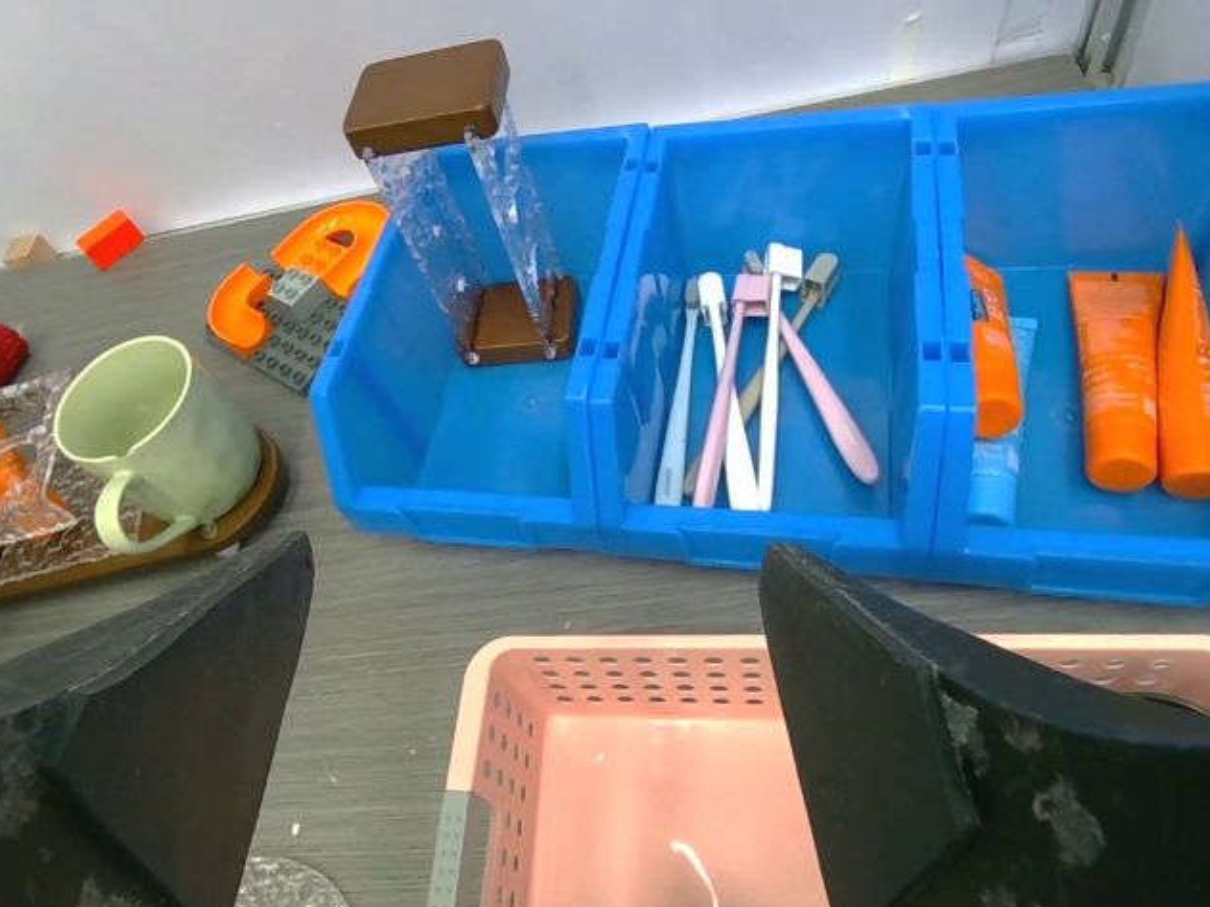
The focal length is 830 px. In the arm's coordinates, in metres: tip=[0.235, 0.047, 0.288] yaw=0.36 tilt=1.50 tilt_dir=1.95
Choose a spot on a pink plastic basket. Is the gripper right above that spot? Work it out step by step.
Pink plastic basket: pixel (622, 815)
Where the gripper would land: (701, 851)
Offset right in the picture ≈ -0.035 m
Offset up in the picture ≈ 0.016 m
Picture right, in the arm's axes = (cos(yaw), sin(yaw)) = (cos(0.36), sin(0.36)) = (0.936, 0.352)
Picture up, in the arm's axes = (-sin(yaw), cos(yaw)) = (-0.352, 0.936)
Move = offset right · picture right + offset up · picture up = -0.035 · (0.936, 0.352) + 0.016 · (-0.352, 0.936) = (-0.038, 0.003) m
Goal = tip + move = (0.235, 0.047) + (-0.038, 0.003) = (0.197, 0.050) m
Length of the move = √((-0.038)² + 0.003²) = 0.038 m
Lined up (within 0.02 m)? 0.038 ≥ 0.02, so no
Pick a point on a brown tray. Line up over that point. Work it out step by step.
Brown tray: pixel (261, 503)
Where the gripper would land: (701, 851)
Offset right in the picture ≈ -0.247 m
Offset up in the picture ≈ 0.202 m
Picture right, in the arm's axes = (cos(yaw), sin(yaw)) = (cos(0.36), sin(0.36)) = (0.936, 0.352)
Picture up, in the arm's axes = (-sin(yaw), cos(yaw)) = (-0.352, 0.936)
Move = offset right · picture right + offset up · picture up = -0.247 · (0.936, 0.352) + 0.202 · (-0.352, 0.936) = (-0.302, 0.102) m
Goal = tip + move = (0.235, 0.047) + (-0.302, 0.102) = (-0.067, 0.149) m
Length of the move = √((-0.302)² + 0.102²) = 0.319 m
Lined up already (within 0.02 m)? 0.319 ≥ 0.02, so no
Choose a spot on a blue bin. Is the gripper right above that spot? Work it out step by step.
Blue bin: pixel (1074, 173)
Where the gripper would land: (701, 851)
Offset right in the picture ≈ 0.238 m
Offset up in the picture ≈ 0.310 m
Picture right, in the arm's axes = (cos(yaw), sin(yaw)) = (cos(0.36), sin(0.36)) = (0.936, 0.352)
Picture up, in the arm's axes = (-sin(yaw), cos(yaw)) = (-0.352, 0.936)
Move = offset right · picture right + offset up · picture up = 0.238 · (0.936, 0.352) + 0.310 · (-0.352, 0.936) = (0.114, 0.374) m
Goal = tip + move = (0.235, 0.047) + (0.114, 0.374) = (0.349, 0.421) m
Length of the move = √(0.114² + 0.374²) = 0.391 m
Lined up (within 0.02 m)? 0.391 ≥ 0.02, so no
